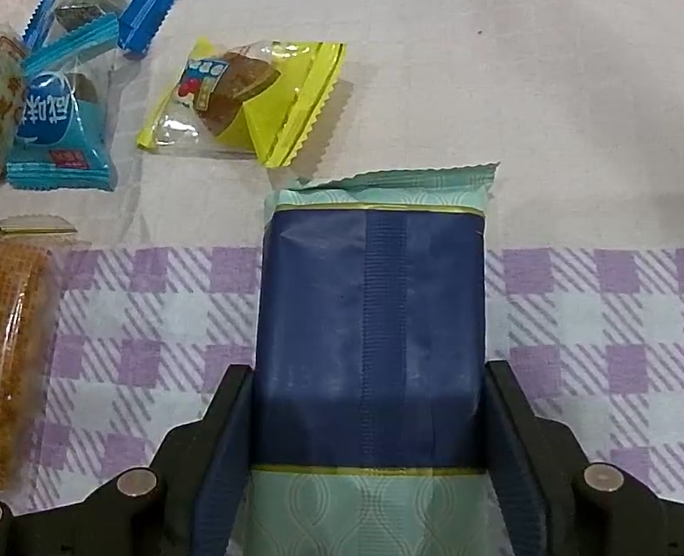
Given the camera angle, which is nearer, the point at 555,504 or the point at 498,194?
the point at 555,504

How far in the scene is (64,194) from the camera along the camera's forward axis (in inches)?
6.20

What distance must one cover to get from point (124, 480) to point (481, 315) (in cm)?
8.1

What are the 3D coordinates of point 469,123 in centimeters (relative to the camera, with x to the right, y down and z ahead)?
(3.7, -4.4, 14.8)

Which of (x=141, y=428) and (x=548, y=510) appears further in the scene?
(x=141, y=428)

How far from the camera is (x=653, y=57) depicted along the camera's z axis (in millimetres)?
149

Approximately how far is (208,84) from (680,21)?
0.167 m

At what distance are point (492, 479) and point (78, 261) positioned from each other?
0.419 feet

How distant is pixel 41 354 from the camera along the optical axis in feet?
0.446

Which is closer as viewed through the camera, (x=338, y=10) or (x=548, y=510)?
(x=548, y=510)

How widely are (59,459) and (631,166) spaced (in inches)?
7.17

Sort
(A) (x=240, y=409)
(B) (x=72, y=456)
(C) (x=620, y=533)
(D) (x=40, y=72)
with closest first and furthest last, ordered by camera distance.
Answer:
1. (C) (x=620, y=533)
2. (A) (x=240, y=409)
3. (B) (x=72, y=456)
4. (D) (x=40, y=72)

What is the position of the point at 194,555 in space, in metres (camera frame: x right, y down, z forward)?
(-0.022, 0.042, 0.072)

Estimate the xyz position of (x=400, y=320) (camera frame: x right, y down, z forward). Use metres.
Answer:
(0.013, 0.009, 0.116)

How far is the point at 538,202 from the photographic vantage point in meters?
0.138

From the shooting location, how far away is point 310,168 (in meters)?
0.149

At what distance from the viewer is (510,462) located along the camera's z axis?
9.1cm

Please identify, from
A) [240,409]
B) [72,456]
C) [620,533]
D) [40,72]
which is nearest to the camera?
[620,533]

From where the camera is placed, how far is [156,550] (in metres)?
0.072

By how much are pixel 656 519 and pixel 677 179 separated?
0.107 m

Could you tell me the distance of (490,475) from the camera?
103 mm

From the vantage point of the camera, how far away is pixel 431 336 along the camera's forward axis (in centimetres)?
11.5

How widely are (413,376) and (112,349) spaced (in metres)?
0.083
